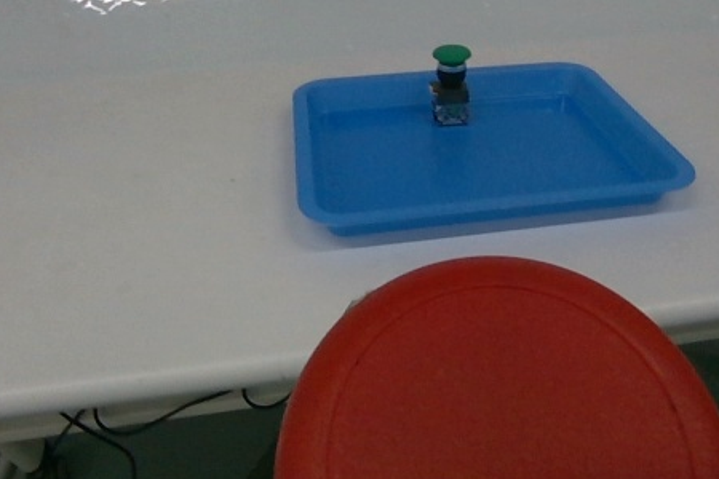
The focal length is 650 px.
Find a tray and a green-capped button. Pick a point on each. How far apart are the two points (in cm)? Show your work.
Tray: at (552, 141), depth ≈ 63.5 cm
Green-capped button: at (451, 55), depth ≈ 62.5 cm
Difference across the image ≈ 13.0 cm
Depth difference = 63.5 - 62.5 = 1.0 cm
Total distance = √(difference across the image² + depth difference²) = √(13.0² + 1.0²) = 13.0 cm
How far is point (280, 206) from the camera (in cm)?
55.2
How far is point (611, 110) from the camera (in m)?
0.644
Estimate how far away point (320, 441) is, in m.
0.075
